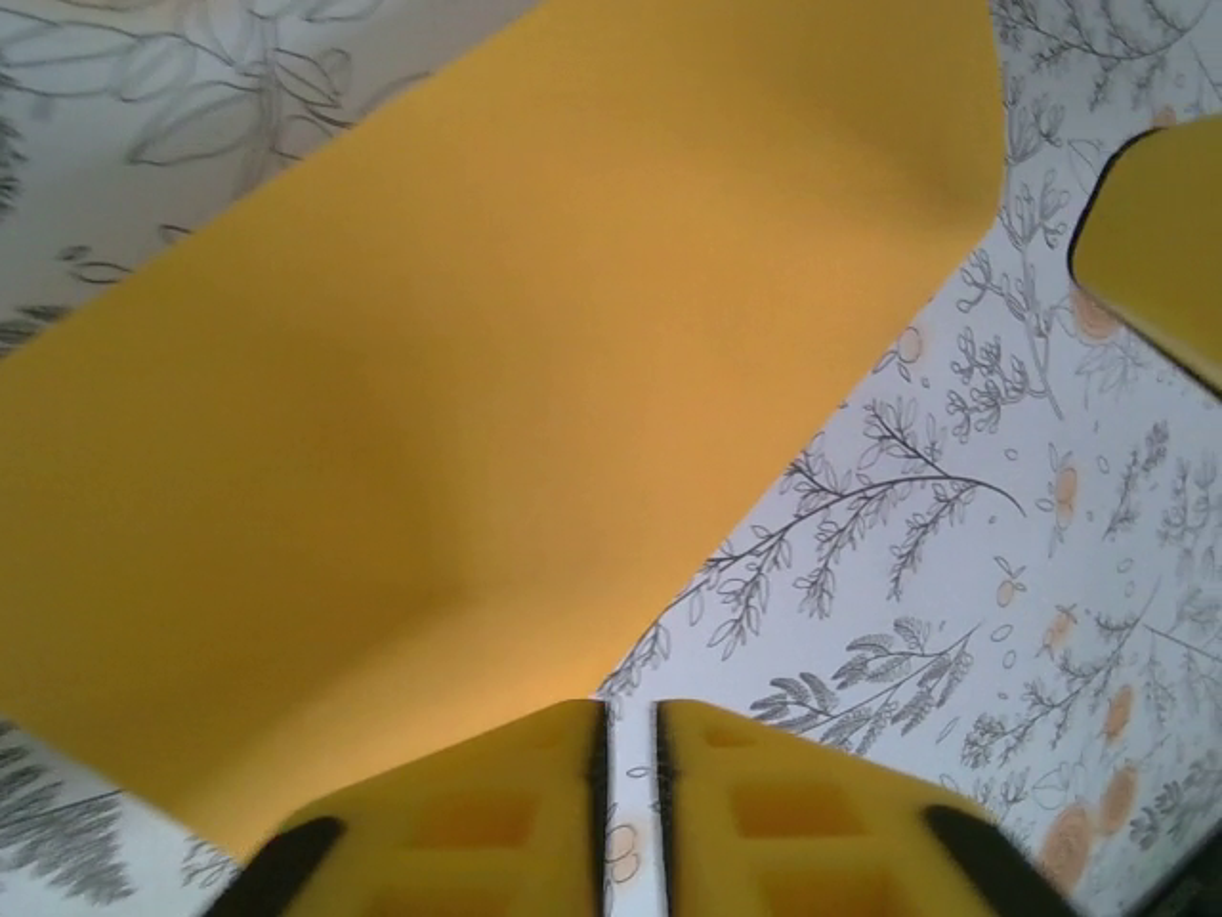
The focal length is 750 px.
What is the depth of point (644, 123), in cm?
12.3
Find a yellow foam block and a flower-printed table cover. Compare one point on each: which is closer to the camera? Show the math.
Yellow foam block: at (363, 478), depth ~ 10.5 cm
Flower-printed table cover: at (969, 593), depth ~ 20.9 cm
Compare the depths: 10.5 < 20.9
Closer to the camera: yellow foam block
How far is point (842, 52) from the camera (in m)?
0.143
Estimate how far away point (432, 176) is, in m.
0.106
